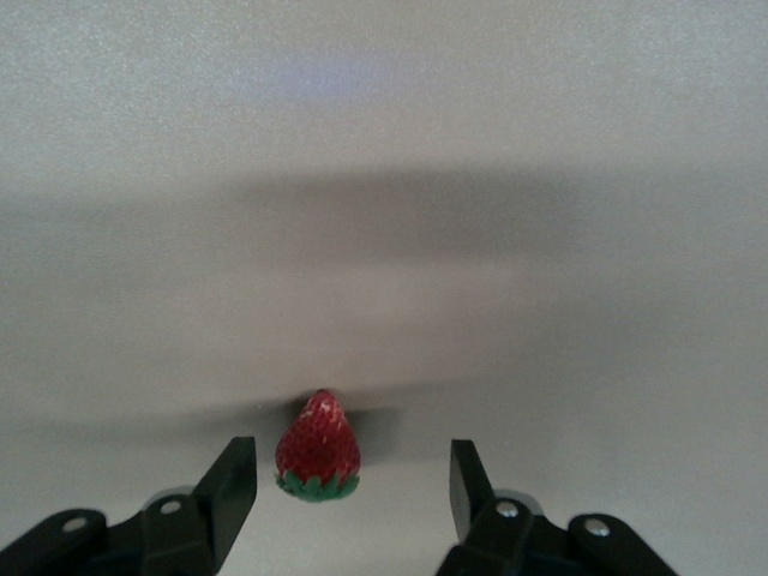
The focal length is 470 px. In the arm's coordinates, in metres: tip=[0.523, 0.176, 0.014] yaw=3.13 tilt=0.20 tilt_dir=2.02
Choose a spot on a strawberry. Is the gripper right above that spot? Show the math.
Strawberry: pixel (318, 453)
Spot straight below the gripper: (356, 458)
Offset right in the picture ≈ -0.012 m
Offset up in the picture ≈ 0.007 m
Picture right, in the arm's axes = (cos(yaw), sin(yaw)) = (cos(3.13), sin(3.13)) = (-1.000, 0.012)
Picture up, in the arm's axes = (-sin(yaw), cos(yaw)) = (-0.012, -1.000)
Move = offset right · picture right + offset up · picture up = -0.012 · (-1.000, 0.012) + 0.007 · (-0.012, -1.000) = (0.012, -0.007) m
New position = tip + move = (0.523, 0.176) + (0.012, -0.007) = (0.535, 0.169) m
Length of the move = √(0.012² + (-0.007)²) = 0.014 m
Lined up (within 0.02 m)? 0.014 < 0.02, so yes
